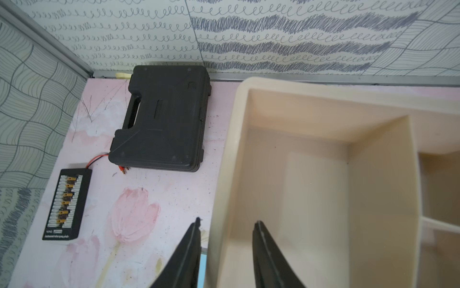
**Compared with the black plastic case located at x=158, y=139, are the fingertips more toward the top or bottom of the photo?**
The fingertips are closer to the bottom edge than the black plastic case located at x=158, y=139.

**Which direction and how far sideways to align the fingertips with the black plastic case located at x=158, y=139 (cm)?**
To be in line with the black plastic case located at x=158, y=139, the fingertips should slide 14 cm left.

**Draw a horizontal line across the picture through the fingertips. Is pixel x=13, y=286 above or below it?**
Pixel x=13, y=286 appears below the fingertips in the picture.

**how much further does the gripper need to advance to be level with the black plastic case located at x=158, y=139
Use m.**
The forward distance from the fingertips along the gripper's pointing direction to the black plastic case located at x=158, y=139 is 0.24 m.

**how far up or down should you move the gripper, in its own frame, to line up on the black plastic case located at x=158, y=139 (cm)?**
The up/down offset of the black plastic case located at x=158, y=139 from the tool axis, in the end effector's frame, is 6 cm down.

